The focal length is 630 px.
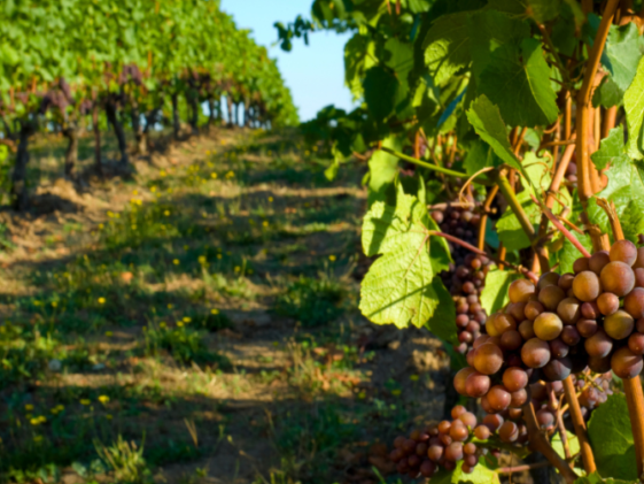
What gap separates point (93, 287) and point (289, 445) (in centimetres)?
334

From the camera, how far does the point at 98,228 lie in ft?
28.3

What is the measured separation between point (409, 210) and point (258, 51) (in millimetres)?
22849

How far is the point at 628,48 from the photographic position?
0.78 m

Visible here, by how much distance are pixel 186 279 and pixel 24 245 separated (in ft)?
9.04

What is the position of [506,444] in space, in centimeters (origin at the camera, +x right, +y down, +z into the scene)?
(30, 33, 104)

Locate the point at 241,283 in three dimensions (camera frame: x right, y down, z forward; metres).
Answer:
(-0.79, 0.40, 6.21)

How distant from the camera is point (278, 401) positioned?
162 inches

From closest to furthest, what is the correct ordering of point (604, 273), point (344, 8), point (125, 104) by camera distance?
point (604, 273)
point (344, 8)
point (125, 104)

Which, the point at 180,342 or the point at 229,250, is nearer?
the point at 180,342

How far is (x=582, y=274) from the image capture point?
23.1 inches

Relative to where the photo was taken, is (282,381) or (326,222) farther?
(326,222)

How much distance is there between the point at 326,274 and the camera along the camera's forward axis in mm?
6396

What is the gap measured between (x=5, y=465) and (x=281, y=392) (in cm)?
169

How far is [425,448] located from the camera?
1320 millimetres

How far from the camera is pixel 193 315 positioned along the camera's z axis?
542cm

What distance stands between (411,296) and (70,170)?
35.3 feet

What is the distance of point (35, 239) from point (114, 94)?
5.21 metres

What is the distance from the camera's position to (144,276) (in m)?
6.47

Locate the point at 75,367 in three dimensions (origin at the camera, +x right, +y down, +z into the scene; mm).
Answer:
(-1782, 903, 4531)

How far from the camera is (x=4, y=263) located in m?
7.17

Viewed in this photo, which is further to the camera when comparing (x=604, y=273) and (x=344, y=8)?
(x=344, y=8)

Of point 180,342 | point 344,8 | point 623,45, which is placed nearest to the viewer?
point 623,45
